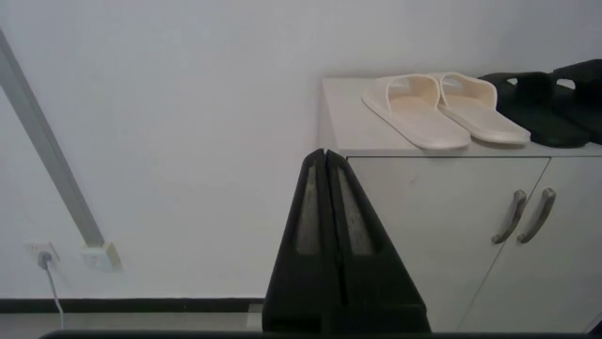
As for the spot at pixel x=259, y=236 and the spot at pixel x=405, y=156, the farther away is the spot at pixel x=259, y=236.
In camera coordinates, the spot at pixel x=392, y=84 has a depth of 36.5 cm.
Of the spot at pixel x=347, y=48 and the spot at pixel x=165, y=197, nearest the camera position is the spot at pixel x=347, y=48.
